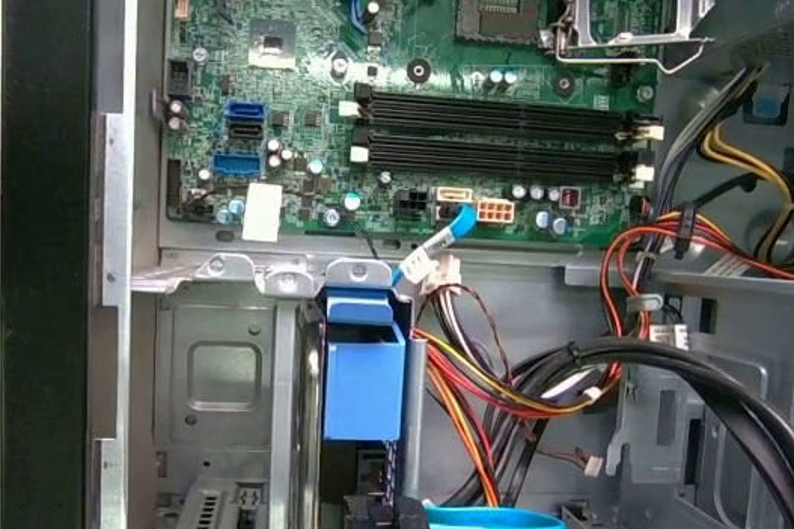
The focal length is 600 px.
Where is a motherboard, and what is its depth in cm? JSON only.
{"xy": [362, 67], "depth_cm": 29.1}
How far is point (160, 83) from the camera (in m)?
0.276
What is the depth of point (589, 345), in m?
0.267
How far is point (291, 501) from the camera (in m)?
0.166
